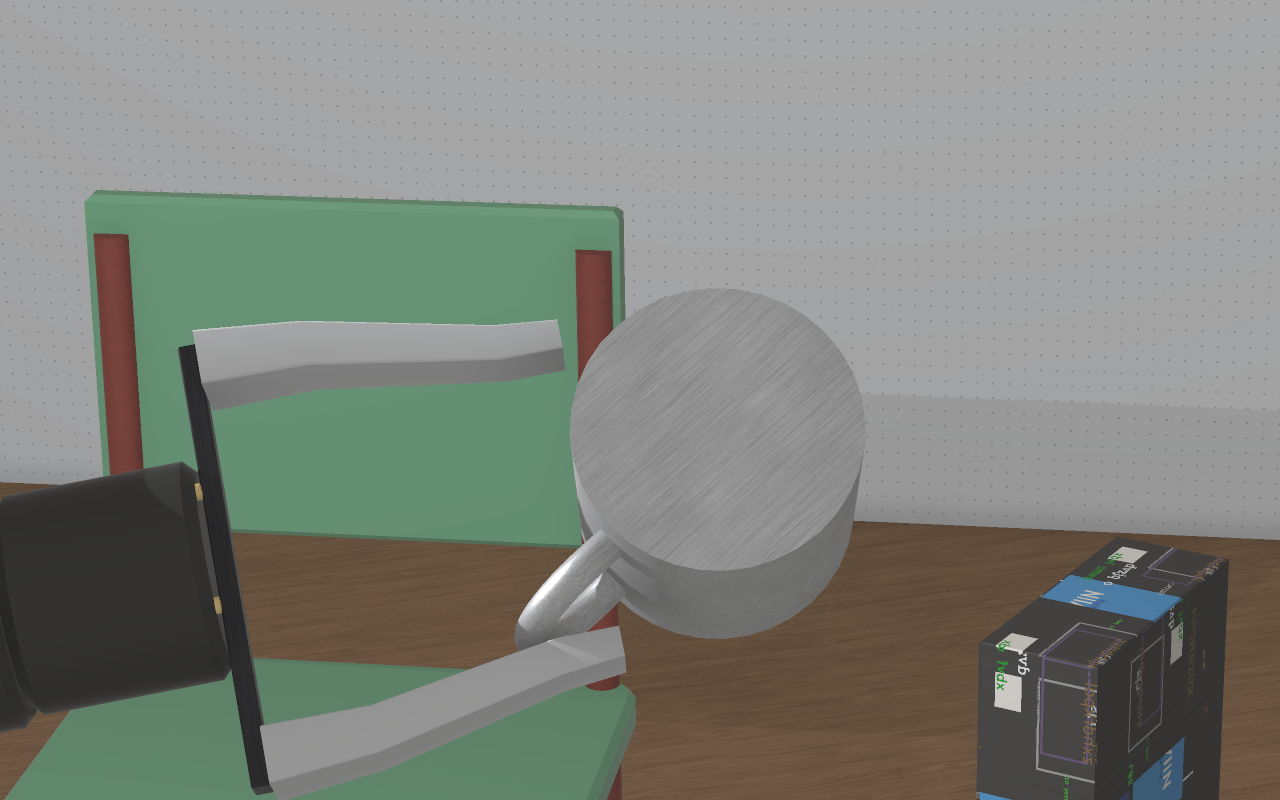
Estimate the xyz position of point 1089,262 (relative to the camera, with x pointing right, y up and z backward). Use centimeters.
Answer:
(53.2, 16.3, -428.8)

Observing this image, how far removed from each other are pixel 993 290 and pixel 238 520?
163.7 centimetres

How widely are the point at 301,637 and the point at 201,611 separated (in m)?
3.130

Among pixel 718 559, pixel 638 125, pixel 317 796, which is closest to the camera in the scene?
pixel 718 559

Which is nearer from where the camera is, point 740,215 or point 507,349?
point 507,349

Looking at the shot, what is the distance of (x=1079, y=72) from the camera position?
4.213 metres

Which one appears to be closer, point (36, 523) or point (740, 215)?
point (36, 523)

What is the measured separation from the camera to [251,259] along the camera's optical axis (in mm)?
2800

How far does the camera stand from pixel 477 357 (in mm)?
1057

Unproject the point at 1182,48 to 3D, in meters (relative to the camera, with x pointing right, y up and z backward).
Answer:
(0.627, 0.406, -4.184)

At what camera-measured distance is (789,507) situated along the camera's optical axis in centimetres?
101.2

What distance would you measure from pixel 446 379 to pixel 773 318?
0.349 ft

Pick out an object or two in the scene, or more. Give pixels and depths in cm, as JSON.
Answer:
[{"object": "mug", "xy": [707, 470], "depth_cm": 101.6}]

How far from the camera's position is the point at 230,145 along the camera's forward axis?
4.413 metres

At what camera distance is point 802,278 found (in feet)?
14.279

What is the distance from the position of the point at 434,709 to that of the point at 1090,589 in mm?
898

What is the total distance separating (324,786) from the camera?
1.041 metres

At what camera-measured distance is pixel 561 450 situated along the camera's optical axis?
110.68 inches
